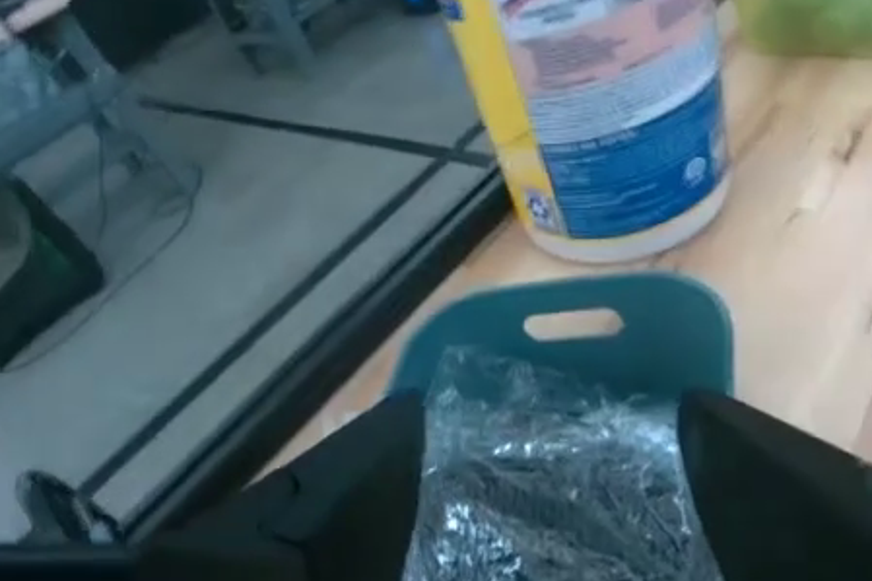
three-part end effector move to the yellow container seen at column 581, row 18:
right: 17 millimeters, then up: 71 millimeters, then forward: 139 millimeters
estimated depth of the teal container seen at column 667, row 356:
203 millimeters
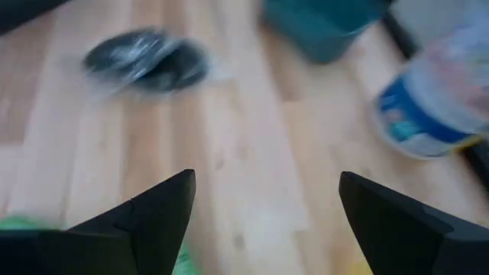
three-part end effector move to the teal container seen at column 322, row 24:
right: 112 millimeters, then up: 89 millimeters, then forward: 334 millimeters
